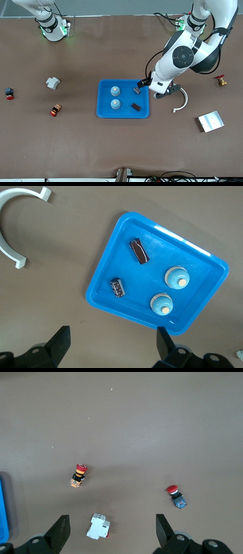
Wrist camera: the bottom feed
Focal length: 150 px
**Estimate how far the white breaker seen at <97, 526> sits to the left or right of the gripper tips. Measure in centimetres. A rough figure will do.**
left 7cm

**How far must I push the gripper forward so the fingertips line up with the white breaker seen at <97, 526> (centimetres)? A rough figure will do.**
33cm

